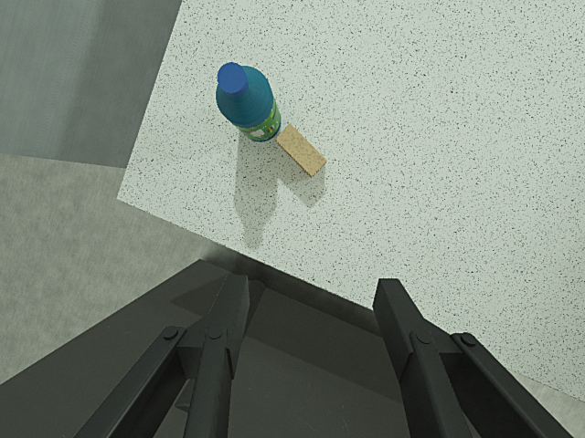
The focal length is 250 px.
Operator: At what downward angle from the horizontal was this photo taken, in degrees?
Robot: 83 deg.
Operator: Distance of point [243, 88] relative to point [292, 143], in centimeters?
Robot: 12.9 centimetres.
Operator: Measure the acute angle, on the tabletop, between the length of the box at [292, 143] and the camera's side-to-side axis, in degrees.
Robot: 45 deg.
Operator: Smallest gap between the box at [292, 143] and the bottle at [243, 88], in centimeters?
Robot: 1.3 centimetres.
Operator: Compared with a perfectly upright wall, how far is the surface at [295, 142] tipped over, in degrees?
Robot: 90 deg.
